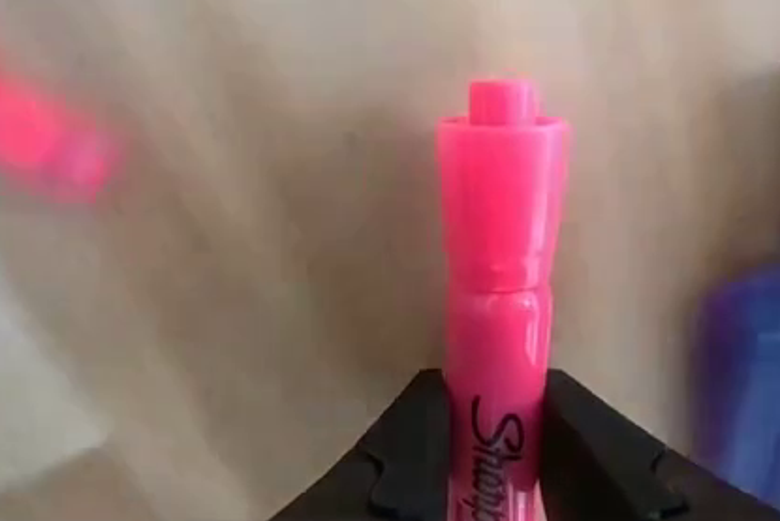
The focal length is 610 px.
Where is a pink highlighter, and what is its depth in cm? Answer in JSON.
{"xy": [504, 147], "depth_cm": 8.2}
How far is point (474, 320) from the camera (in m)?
0.089
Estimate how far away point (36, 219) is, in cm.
9.8
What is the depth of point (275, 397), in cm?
11.2
